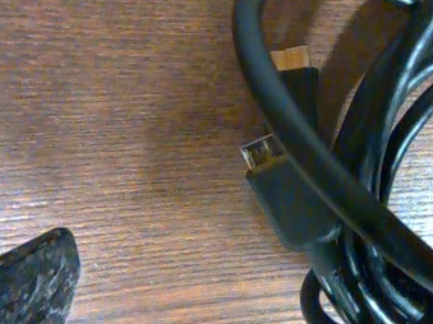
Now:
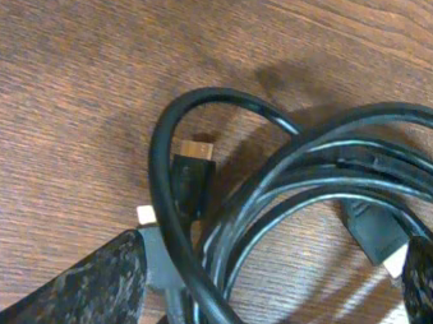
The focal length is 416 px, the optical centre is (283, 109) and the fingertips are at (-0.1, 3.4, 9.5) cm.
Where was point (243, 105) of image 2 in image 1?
out of view
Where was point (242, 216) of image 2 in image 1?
[391, 114]
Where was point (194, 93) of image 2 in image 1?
out of view
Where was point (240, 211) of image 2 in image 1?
[389, 108]
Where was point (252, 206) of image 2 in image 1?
[401, 98]
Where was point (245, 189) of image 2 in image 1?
[378, 83]
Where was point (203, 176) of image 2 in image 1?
[309, 90]
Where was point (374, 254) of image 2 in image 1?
out of view
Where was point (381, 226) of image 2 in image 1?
out of view
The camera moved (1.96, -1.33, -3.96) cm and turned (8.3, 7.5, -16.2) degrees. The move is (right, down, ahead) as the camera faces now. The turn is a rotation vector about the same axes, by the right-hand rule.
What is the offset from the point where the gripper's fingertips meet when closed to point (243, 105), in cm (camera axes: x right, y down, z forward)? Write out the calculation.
Same point in image 1: out of view, so can't triangulate
Depth ≈ 15.1 cm
Right of the camera = (x − centre x) × depth / focal length = (243 − 283) × 15.1 / 416 = -1.5 cm
Down from the camera = (y − centre y) × depth / focal length = (105 − 109) × 15.1 / 416 = -0.1 cm
Offset = (right, down, depth) − fingertips = (-1.5, -0.1, 15.1) − (-0.1, 3.4, 9.5) = (-1.4, -3.5, 5.6) cm
Between the fingers? no
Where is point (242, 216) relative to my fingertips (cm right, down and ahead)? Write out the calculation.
Same point in image 1: (391, 114)
Lens distortion: small
Without the rotation = (391, 114) rotated by (-8.3, -7.5, 16.2) degrees = (322, 196)
Disparity in x = 322 − 242 = 80 px
Pixels from centre = 322 − 283 = 39 px
Depth = (focal length × move right − pixels from centre × move ahead) / disparity = (416 × 1.96 − 39 × (-3.96)) / 80 = (815.36 − (-154.44)) / 80 = 969.8 / 80 = 12.1 cm
Right of the camera = (x − centre x) × depth / focal length = (242 − 283) × 12.1 / 416 = -1.2 cm
Down from the camera = (y − centre y) × depth / focal length = (216 − 109) × 12.1 / 416 = 3.1 cm
Offset = (right, down, depth) − fingertips = (-1.2, 3.1, 12.1) − (-0.1, 3.4, 9.5) = (-1.1, -0.3, 2.6) cm
Between the fingers? no
